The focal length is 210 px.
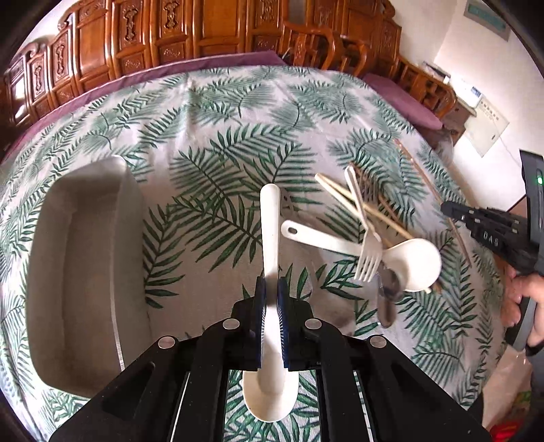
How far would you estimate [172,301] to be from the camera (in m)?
0.154

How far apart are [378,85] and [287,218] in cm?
101.1

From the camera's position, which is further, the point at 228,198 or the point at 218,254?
the point at 228,198

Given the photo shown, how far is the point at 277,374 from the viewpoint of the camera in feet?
0.347

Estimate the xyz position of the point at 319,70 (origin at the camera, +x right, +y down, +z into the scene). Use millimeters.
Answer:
(135, -453, 451)

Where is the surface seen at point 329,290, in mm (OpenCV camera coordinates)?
(52, 52, 176)

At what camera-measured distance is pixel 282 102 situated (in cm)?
31.8

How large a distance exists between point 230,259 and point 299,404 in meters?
0.140

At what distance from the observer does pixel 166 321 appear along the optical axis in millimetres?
145

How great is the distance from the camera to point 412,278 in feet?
0.604

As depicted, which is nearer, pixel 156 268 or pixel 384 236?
pixel 156 268

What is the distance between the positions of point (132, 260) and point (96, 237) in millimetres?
77

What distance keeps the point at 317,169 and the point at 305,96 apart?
0.217 metres

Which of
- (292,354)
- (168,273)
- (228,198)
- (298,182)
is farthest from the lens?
(298,182)

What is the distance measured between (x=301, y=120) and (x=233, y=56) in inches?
32.55

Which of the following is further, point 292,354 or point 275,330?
point 275,330

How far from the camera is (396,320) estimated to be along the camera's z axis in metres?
0.167

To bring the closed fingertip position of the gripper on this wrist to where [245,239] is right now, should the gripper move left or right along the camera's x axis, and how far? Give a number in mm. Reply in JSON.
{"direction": "left", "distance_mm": 24}

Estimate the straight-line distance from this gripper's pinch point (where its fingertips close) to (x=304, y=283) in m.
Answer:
0.055

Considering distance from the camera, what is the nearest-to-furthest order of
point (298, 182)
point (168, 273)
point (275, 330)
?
point (275, 330)
point (168, 273)
point (298, 182)

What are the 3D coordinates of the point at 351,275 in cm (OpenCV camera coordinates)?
(7.6, 4.2, 18.5)

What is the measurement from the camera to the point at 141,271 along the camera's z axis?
0.156 meters

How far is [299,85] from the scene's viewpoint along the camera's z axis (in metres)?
0.372

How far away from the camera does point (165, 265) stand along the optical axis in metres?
0.167

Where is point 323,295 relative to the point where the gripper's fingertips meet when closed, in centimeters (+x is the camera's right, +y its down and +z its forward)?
(4.6, 2.1, 4.3)

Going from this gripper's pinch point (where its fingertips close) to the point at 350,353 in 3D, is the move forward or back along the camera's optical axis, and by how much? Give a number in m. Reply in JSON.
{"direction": "back", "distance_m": 0.065}

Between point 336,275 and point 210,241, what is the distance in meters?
0.119
